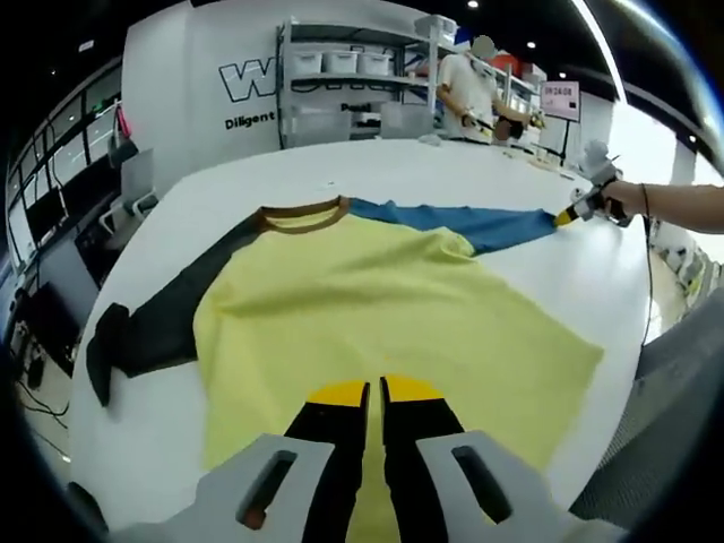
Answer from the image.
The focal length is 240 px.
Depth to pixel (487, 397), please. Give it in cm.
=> Approx. 13.8 centimeters.
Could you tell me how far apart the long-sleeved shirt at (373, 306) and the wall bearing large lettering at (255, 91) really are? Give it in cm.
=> Approx. 267.2 centimeters.
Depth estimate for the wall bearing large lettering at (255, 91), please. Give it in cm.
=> Approx. 173.5 centimeters.
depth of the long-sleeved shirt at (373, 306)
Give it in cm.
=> Approx. 20.7 centimeters.
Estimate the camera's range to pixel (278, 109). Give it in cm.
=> Approx. 197.9 centimeters.
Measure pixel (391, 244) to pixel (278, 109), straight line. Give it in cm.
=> Approx. 259.1 centimeters.
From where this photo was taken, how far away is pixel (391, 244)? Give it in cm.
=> Approx. 24.6 centimeters.
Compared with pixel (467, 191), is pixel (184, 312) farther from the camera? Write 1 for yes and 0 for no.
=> 0
